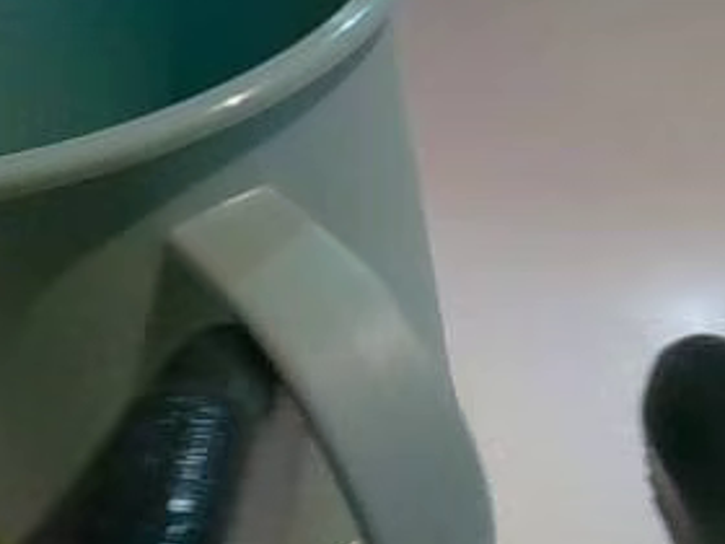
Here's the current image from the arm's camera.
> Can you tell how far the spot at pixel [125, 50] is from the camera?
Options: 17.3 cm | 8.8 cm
17.3 cm
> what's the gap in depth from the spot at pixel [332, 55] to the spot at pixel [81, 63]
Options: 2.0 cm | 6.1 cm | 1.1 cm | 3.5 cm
6.1 cm
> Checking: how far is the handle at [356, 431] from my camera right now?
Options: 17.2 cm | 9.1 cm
9.1 cm
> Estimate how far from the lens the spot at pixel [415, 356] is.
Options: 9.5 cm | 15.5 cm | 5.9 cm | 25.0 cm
9.5 cm
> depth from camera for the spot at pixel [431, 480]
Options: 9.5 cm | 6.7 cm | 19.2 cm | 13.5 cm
9.5 cm
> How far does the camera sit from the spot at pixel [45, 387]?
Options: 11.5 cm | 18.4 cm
11.5 cm
